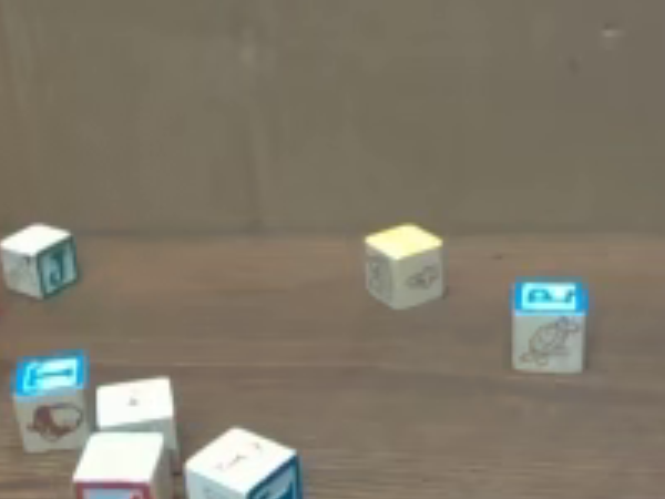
Operator: Which of these is closer to the viewer: the point at (x=131, y=111) or the point at (x=317, y=311)?
(A) the point at (x=131, y=111) (B) the point at (x=317, y=311)
Robot: B
Operator: Which is farther from the spot the photo was taken from, the point at (x=337, y=231) or the point at (x=447, y=387)?
(A) the point at (x=337, y=231) (B) the point at (x=447, y=387)
Robot: A
Operator: If you measured straight from the point at (x=380, y=450) to the point at (x=284, y=187) with a ruler, what would you get?
(A) 35.6 centimeters (B) 23.9 centimeters
Robot: B
Operator: Could you estimate how much farther the point at (x=284, y=187) is from the camera than the point at (x=380, y=450)?
(A) 10.0 centimeters (B) 20.3 centimeters
Robot: B
Operator: Estimate the distance from the camera to the point at (x=397, y=167).
(A) 107.7 centimeters (B) 184.5 centimeters (C) 316.3 centimeters (D) 62.8 centimeters
Robot: D
Operator: Roughly how far is the point at (x=397, y=167) from the point at (x=337, y=231) in the actual scene?
(A) 5.4 centimeters (B) 1.6 centimeters (C) 0.9 centimeters (D) 3.0 centimeters
Robot: A
